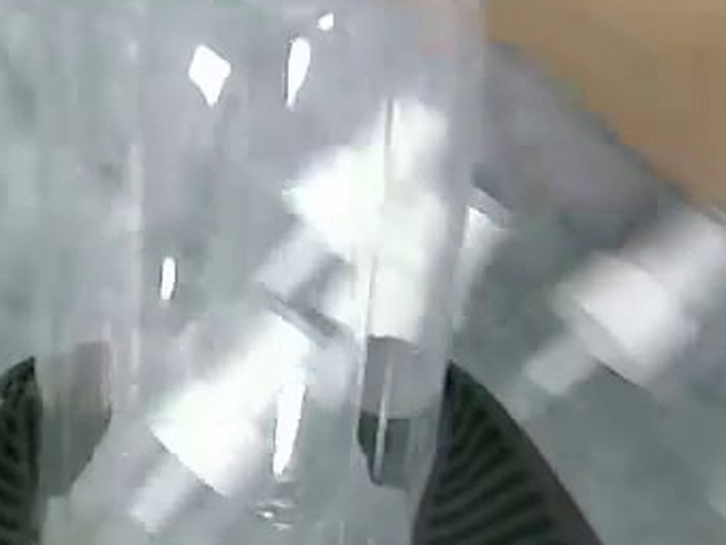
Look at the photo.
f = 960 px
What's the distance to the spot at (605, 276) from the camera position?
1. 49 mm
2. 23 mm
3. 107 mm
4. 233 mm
4.
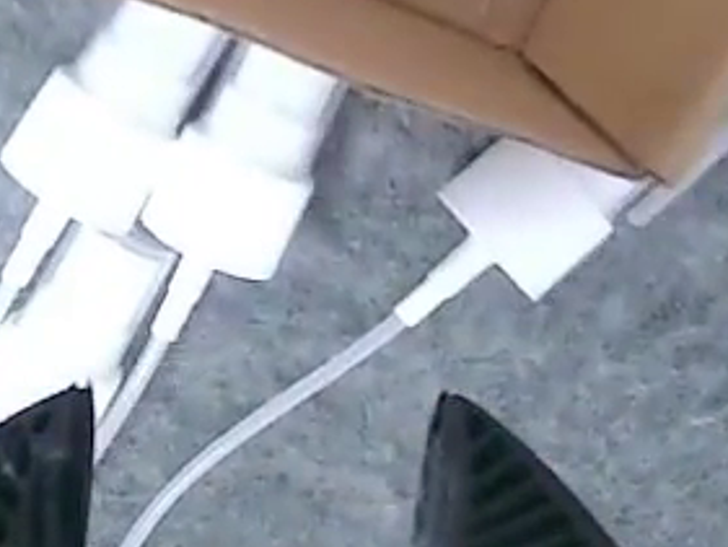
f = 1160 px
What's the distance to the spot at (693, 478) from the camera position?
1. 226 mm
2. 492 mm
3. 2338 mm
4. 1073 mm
1.
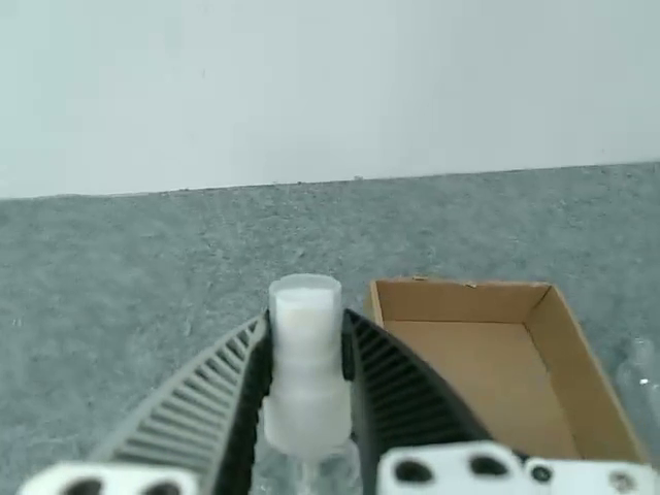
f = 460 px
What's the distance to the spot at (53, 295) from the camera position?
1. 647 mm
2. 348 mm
2.
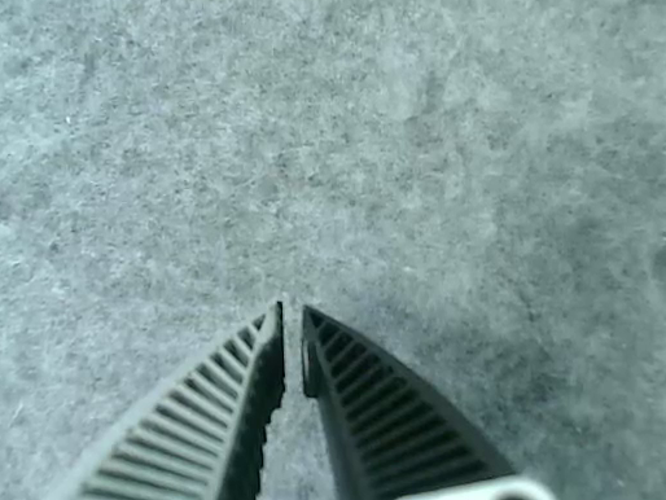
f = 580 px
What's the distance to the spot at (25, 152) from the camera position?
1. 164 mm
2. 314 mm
1.
